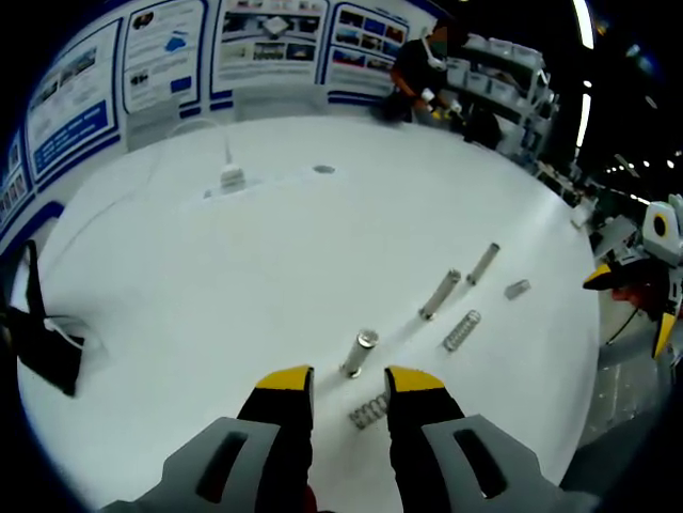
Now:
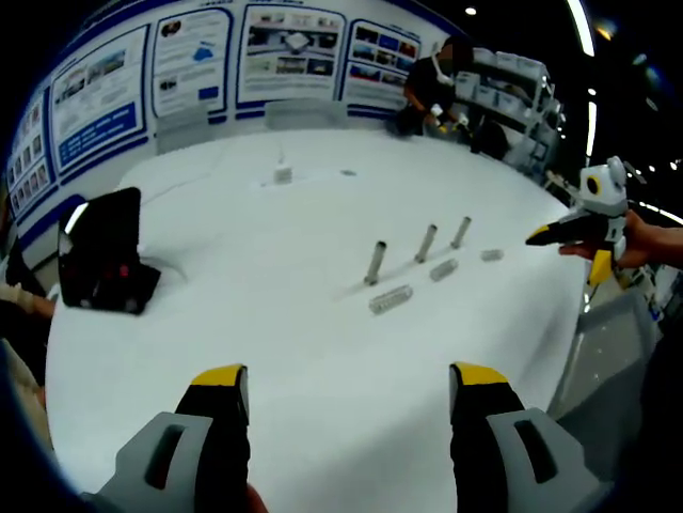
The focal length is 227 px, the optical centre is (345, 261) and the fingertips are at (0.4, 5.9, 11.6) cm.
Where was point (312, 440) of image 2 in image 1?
out of view
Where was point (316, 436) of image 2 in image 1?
out of view
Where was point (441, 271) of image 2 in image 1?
[460, 333]
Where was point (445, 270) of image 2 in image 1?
[465, 330]
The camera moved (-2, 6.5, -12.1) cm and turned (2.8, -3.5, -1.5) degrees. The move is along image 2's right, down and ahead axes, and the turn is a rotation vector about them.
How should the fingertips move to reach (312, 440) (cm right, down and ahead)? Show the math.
In image 1: out of view, so can't triangulate
Depth by eye ≈ 13.8 cm
Right of the camera ≈ -2.6 cm
Down from the camera ≈ 14.3 cm
From the fingertips = (right, down, depth) − fingertips = (-2.6, 14.3, 13.8) − (0.4, 5.9, 11.6) = (-3.0, 8.4, 2.2) cm
Would the fingertips close on that exact spot? no
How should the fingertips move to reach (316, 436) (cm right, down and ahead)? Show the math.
In image 1: out of view, so can't triangulate
Depth by eye ≈ 14.1 cm
Right of the camera ≈ -2.3 cm
Down from the camera ≈ 14.0 cm
From the fingertips = (right, down, depth) − fingertips = (-2.3, 14.0, 14.1) − (0.4, 5.9, 11.6) = (-2.7, 8.1, 2.5) cm
Would the fingertips close on that exact spot? no
